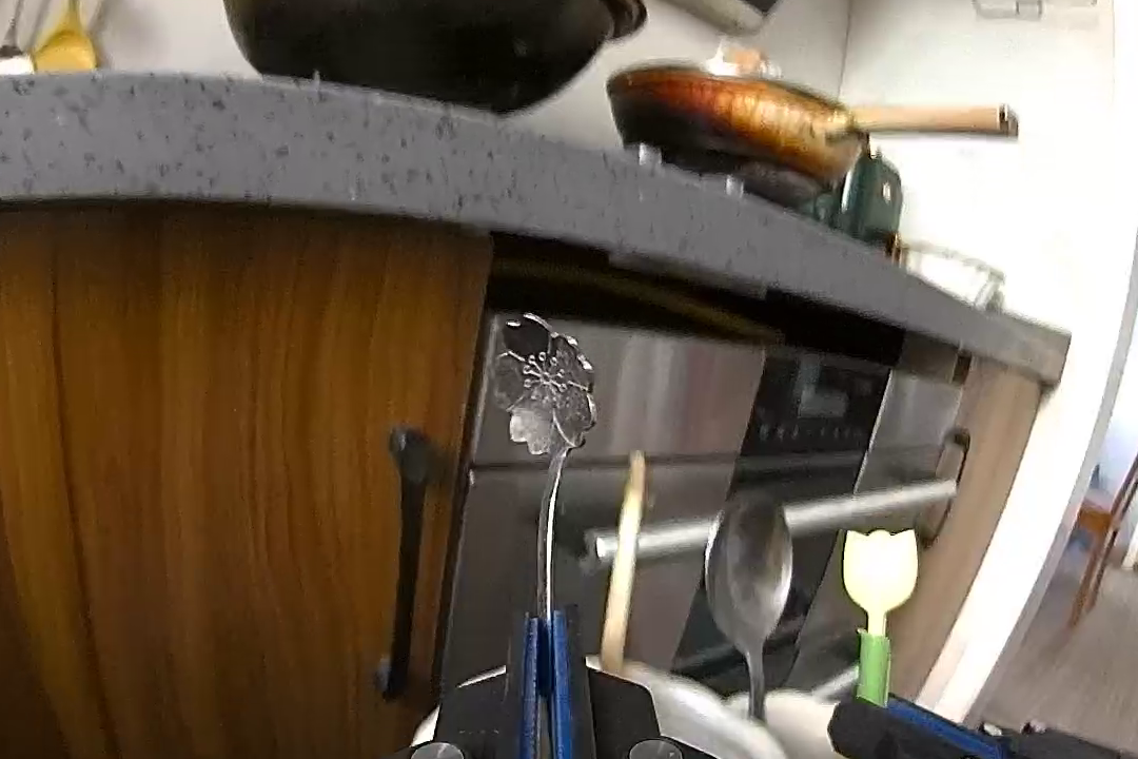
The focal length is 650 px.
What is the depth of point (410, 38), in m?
0.372
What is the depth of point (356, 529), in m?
0.287
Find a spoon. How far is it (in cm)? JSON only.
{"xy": [749, 548], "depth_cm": 20.1}
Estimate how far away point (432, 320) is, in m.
0.268
